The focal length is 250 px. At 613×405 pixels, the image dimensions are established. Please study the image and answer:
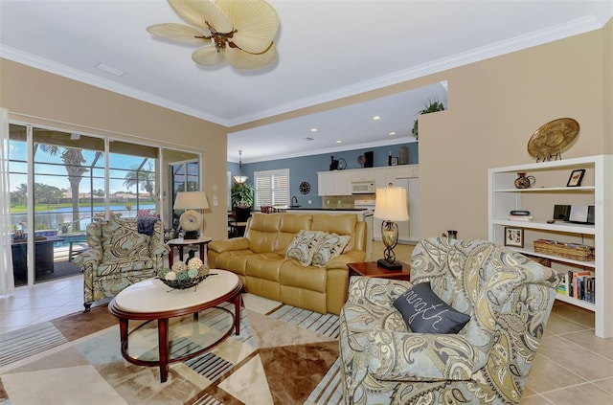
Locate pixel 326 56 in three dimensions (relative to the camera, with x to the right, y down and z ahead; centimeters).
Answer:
(24, -177, 306)

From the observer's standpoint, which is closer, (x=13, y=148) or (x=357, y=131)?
(x=13, y=148)

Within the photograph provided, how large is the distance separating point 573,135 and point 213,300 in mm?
3588

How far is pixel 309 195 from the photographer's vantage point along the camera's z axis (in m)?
8.45

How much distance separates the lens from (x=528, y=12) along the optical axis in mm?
2381

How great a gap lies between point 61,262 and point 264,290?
3430mm

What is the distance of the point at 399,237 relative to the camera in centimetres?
648

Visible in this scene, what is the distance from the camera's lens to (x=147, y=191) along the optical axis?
450 cm

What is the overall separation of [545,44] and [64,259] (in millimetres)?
6828

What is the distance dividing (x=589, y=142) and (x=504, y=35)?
1.37 m

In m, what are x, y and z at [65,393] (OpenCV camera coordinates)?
(-1.47, 1.17, 1.55)

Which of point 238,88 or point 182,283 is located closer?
point 182,283

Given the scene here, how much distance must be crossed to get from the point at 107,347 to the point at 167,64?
3.16 meters

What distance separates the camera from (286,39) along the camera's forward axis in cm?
271

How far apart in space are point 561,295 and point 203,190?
211 inches

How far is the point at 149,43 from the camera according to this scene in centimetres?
279

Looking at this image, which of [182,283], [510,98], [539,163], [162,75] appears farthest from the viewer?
[162,75]

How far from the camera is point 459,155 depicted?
3129 millimetres

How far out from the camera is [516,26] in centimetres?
256

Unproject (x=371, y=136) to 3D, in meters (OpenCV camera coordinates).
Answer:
(1.64, -1.68, 6.46)

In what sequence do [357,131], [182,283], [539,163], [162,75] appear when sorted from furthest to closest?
[357,131], [162,75], [539,163], [182,283]

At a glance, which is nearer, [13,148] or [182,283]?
[182,283]

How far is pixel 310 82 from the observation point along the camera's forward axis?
375 centimetres
